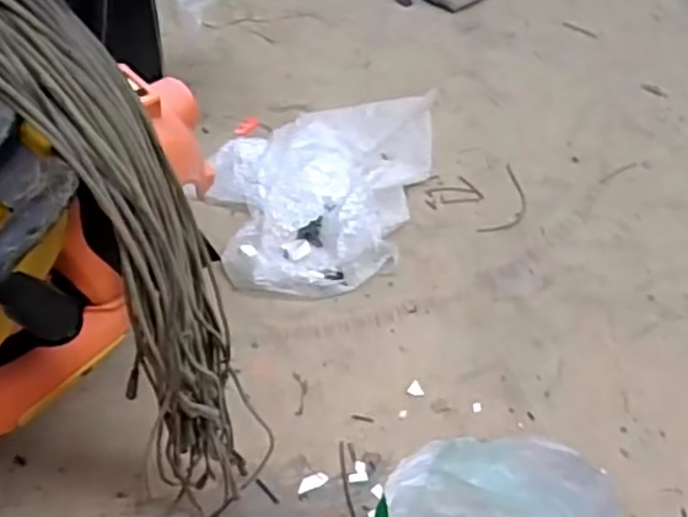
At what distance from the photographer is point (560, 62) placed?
1469mm

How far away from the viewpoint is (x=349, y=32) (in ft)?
5.282

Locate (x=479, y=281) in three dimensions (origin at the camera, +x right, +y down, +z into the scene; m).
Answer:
(0.200, 0.035, 1.103)

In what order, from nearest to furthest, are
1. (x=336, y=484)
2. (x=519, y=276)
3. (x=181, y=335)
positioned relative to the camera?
(x=181, y=335) < (x=336, y=484) < (x=519, y=276)

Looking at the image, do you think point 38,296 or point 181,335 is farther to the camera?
point 181,335

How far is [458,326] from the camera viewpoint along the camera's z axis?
104.3 centimetres

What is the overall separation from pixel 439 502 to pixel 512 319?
388 millimetres

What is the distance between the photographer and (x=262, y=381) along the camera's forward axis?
0.967m

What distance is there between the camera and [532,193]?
123.7 cm

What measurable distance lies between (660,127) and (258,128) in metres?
0.738

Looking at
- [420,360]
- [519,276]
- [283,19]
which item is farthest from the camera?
[283,19]

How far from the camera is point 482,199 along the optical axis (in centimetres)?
122.7

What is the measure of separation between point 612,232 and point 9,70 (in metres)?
0.980

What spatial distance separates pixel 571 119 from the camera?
137.9 cm

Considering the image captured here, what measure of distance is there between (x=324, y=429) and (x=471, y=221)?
0.446 metres

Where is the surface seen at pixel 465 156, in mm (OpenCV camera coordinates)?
(208, -174, 1292)

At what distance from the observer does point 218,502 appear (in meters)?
0.812

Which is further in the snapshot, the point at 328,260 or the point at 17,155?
the point at 328,260

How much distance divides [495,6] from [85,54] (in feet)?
4.511

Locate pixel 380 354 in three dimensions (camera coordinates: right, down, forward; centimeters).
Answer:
(4.9, 12.9, 100.2)

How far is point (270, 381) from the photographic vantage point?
0.967 m

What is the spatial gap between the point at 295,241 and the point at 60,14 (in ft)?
2.274
